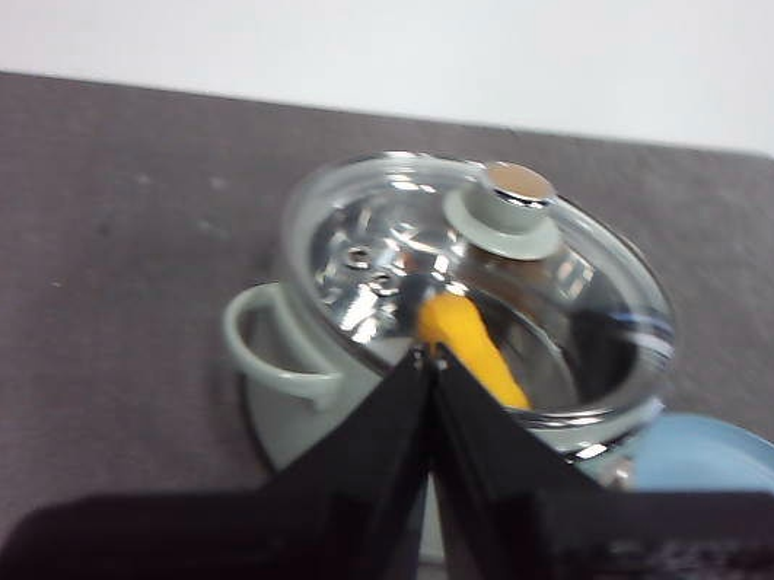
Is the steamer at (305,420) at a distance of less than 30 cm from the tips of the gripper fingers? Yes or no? yes
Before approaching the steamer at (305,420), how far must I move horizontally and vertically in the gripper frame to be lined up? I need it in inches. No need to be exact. left by 2 in and down by 5 in
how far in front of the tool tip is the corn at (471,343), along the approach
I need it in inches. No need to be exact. 9 in
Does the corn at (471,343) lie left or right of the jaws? right
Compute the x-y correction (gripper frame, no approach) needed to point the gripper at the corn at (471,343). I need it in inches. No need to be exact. right by 1 in and down by 5 in
